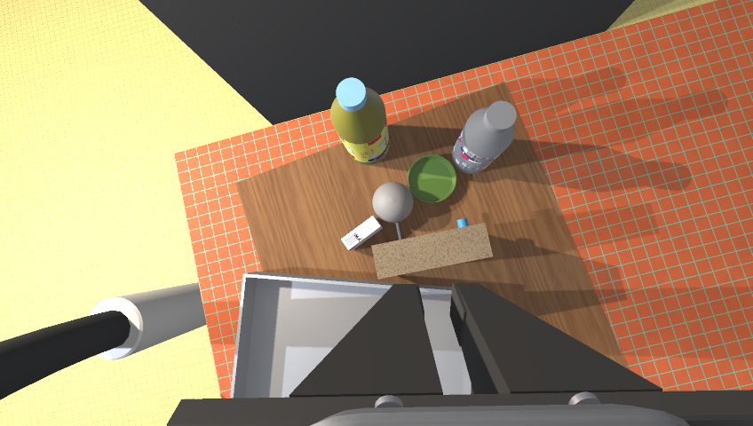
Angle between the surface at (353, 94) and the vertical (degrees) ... 90°
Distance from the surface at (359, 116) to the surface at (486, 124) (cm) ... 13.4 centimeters
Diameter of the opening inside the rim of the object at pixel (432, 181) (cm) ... 6.6 centimeters
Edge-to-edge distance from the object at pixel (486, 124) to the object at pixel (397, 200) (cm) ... 7.9 centimeters
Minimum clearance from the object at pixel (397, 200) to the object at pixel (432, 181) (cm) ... 0.6 centimeters
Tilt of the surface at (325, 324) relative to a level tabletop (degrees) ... 0°
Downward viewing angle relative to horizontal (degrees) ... 83°
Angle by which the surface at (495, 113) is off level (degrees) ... 0°
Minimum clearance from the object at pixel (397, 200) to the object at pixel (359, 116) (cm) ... 3.9 centimeters
